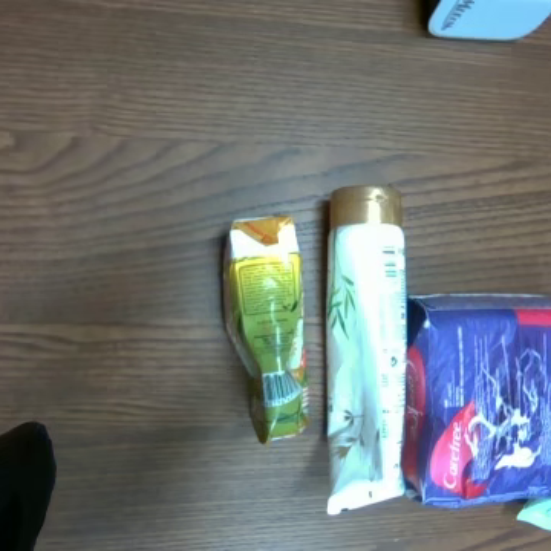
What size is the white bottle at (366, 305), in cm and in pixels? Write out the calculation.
Real span: about 19.8 cm
Edge pixels: (366, 187), (366, 504)
Apparent span = 504 - 187 = 317 px
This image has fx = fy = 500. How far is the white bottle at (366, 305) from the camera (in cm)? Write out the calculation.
Distance = focal length * real span / apparent span = 500 * 19.8 / 317 = 31.2 cm
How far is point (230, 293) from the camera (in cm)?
29.3
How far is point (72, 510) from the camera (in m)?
0.316
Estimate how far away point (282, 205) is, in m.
0.349
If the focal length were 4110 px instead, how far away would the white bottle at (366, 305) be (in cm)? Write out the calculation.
Distance = focal length * real span / apparent span = 4110 * 19.8 / 317 = 256.7 cm
